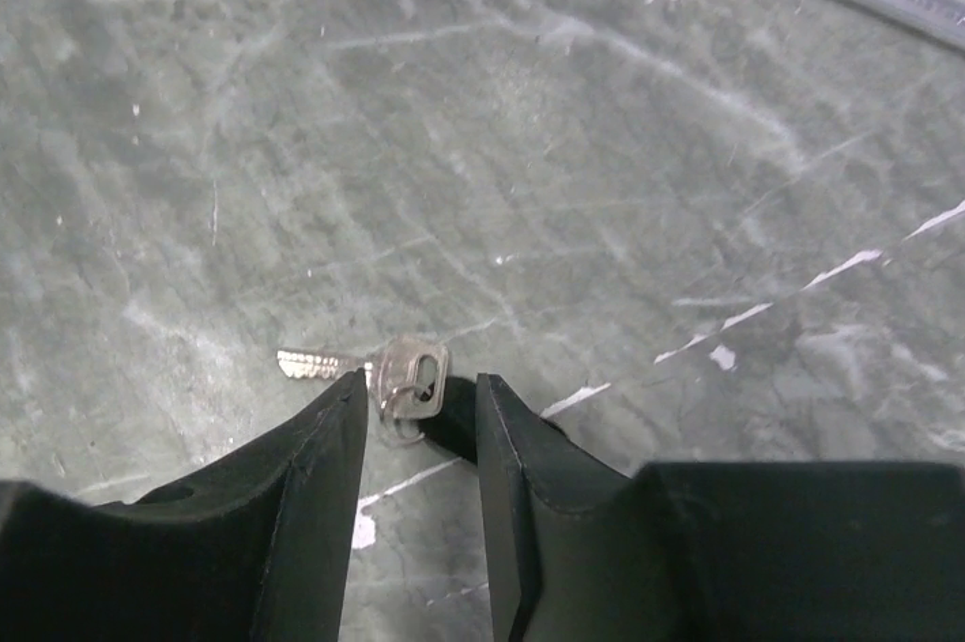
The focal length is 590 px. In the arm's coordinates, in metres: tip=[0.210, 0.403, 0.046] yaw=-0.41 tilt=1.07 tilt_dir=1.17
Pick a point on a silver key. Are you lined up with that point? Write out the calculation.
Silver key: pixel (406, 369)
Going straight down, the gripper lands at: (428, 393)
Gap right in the image ≈ -0.007 m
Gap up in the image ≈ 0.008 m
Image right, in the arm's axes = (cos(yaw), sin(yaw)) = (cos(-0.41), sin(-0.41)) = (0.917, -0.399)
Image up, in the arm's axes = (-sin(yaw), cos(yaw)) = (0.399, 0.917)
Move = gap right * image right + gap up * image up = -0.007 * (0.917, -0.399) + 0.008 * (0.399, 0.917) = (-0.003, 0.010) m
New position = tip + move = (0.210, 0.403) + (-0.003, 0.010) = (0.207, 0.413) m
Length of the move = sqrt((-0.003)^2 + 0.010^2) = 0.010 m
Lined up (within 0.02 m)? 0.010 < 0.02, so yes
